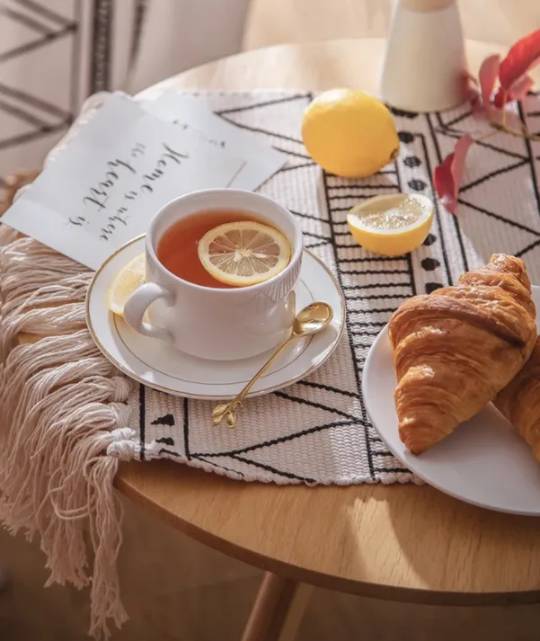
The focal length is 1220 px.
farther from camera: the handwritten note card at pixel x=117, y=181 or the white plate at pixel x=205, y=371?
The handwritten note card.
What's the camera-distance offset of the paper card at pixel x=220, y=137 beyond the white teacup at pixel x=216, y=306?
21.2 cm.
how far away is the croissant at pixel x=459, y=349 from the camera in this shot
66.8 cm.
what depth is the gold teaspoon at
72.4 cm.
